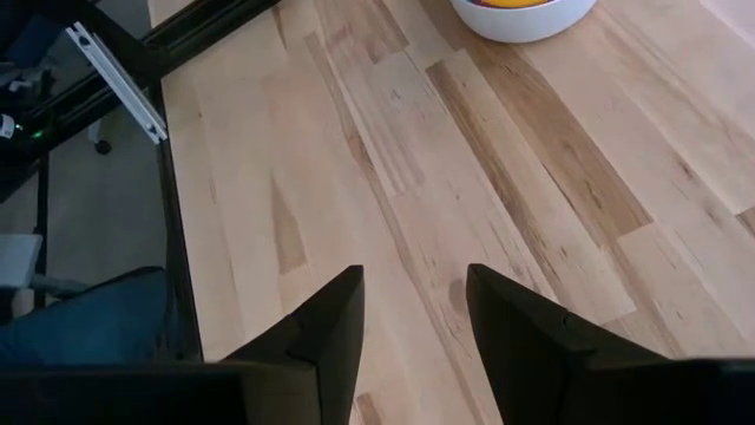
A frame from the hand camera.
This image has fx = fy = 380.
the white bowl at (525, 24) position wrt fingertips ... 108 millimetres to the right, 95 millimetres up and 268 millimetres forward
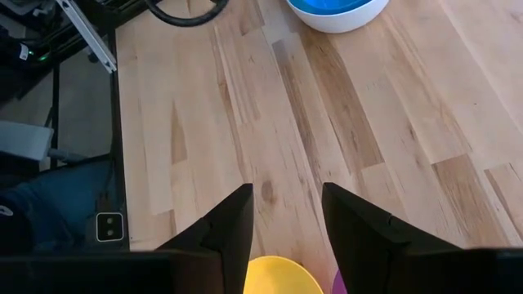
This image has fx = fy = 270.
the white bowl at (340, 23) position wrt fingertips ... 83 millimetres to the right, 89 millimetres up and 283 millimetres forward
